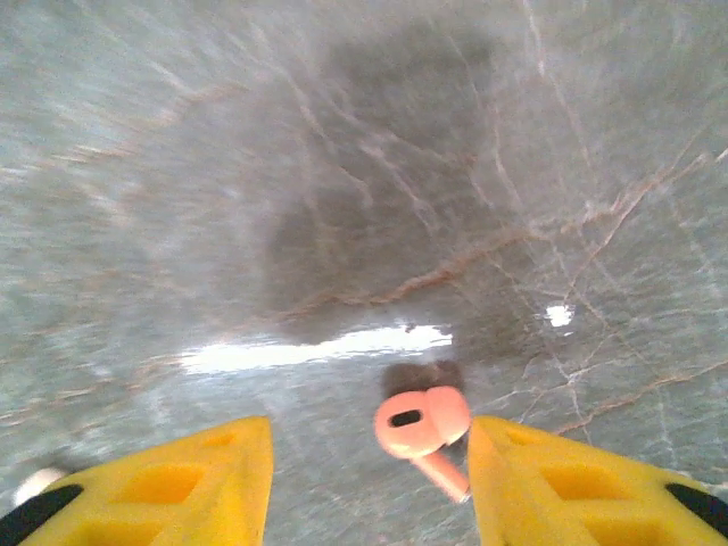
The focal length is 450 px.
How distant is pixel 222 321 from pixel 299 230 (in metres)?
0.03

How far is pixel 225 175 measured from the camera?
0.320 ft

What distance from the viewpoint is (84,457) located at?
0.13 m

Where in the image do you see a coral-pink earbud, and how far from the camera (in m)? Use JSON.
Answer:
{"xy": [421, 423], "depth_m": 0.105}

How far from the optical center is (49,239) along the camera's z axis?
4.21 inches

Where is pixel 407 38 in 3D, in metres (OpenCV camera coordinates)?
(0.007, -0.044, 0.085)

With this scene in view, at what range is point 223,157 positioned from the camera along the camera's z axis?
0.315 ft

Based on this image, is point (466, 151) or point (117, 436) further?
point (117, 436)

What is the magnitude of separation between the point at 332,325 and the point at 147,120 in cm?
6.2

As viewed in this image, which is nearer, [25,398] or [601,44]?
[601,44]

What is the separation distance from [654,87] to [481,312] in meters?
0.06

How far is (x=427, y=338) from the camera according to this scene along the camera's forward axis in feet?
0.35

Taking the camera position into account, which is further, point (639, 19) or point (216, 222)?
point (216, 222)

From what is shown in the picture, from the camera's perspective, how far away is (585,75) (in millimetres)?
84

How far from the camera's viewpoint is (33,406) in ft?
0.42

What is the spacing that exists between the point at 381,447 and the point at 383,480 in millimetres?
12

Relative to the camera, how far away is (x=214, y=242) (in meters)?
0.10

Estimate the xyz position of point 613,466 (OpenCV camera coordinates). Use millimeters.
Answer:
(38, 31, 68)
